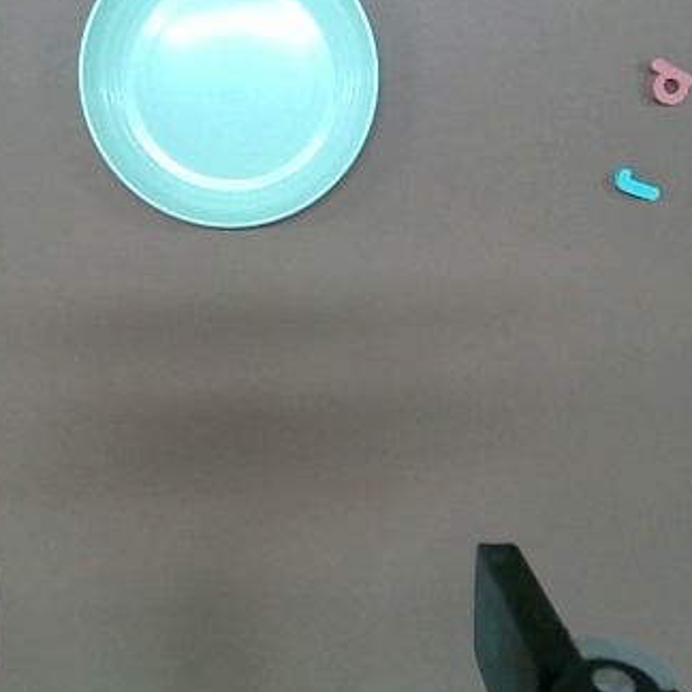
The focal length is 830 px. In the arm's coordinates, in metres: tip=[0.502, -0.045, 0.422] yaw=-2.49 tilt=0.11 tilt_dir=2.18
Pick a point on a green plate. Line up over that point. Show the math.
Green plate: pixel (229, 60)
Spot straight below the gripper: (273, 223)
Offset right in the image ≈ -0.028 m
Offset up in the image ≈ 0.108 m
Image right, in the arm's axes = (cos(yaw), sin(yaw)) = (cos(-2.49), sin(-2.49)) = (-0.795, -0.606)
Image up, in the arm's axes = (-sin(yaw), cos(yaw)) = (0.606, -0.795)
Move = offset right * image right + offset up * image up = -0.028 * (-0.795, -0.606) + 0.108 * (0.606, -0.795) = (0.088, -0.069) m
Target = tip + move = (0.502, -0.045) + (0.088, -0.069) = (0.590, -0.114) m
Length of the move = sqrt(0.088^2 + (-0.069)^2) = 0.112 m
Lined up before moving (within 0.02 m)? 0.112 >= 0.02, so no
